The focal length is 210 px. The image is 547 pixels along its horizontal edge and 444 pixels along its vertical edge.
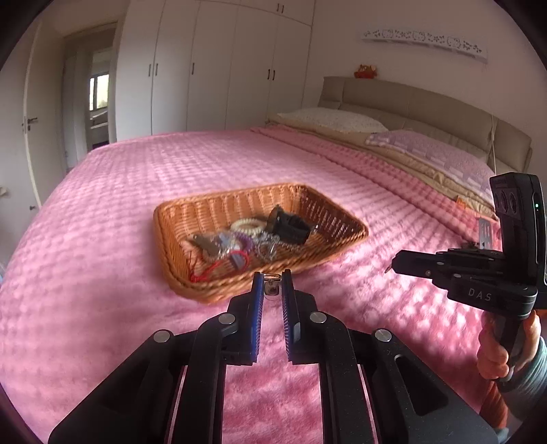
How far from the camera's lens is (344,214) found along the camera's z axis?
337 millimetres

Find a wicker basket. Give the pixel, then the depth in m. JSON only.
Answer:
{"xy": [163, 239], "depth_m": 0.222}

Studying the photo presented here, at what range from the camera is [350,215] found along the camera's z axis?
13.04 inches

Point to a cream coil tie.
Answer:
(244, 226)

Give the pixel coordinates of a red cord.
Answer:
(208, 271)

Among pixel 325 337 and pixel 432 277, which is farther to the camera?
pixel 432 277

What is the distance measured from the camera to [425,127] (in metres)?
1.02

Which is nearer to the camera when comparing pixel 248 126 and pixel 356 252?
pixel 356 252

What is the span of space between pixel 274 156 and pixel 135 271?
0.69 metres

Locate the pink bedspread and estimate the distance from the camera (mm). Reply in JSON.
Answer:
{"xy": [136, 171], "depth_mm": 551}

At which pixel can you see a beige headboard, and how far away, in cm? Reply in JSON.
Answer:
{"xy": [410, 99], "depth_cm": 107.0}

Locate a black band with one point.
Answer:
[288, 227]

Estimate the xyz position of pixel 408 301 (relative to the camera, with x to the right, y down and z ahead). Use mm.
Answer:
(204, 114, 254)

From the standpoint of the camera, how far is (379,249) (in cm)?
36.4

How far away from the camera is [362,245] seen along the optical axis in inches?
14.57

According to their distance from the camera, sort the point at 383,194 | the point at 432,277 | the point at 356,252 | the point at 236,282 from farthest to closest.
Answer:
the point at 383,194
the point at 356,252
the point at 236,282
the point at 432,277

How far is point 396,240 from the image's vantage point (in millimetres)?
396

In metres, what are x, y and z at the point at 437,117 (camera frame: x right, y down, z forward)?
(1.093, -0.725, 0.937)

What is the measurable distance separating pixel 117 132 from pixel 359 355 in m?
2.16

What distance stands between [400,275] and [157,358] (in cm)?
36.0

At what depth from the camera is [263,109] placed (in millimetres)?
2073

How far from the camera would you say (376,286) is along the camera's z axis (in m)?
0.28

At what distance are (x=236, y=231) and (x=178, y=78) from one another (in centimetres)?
194.5
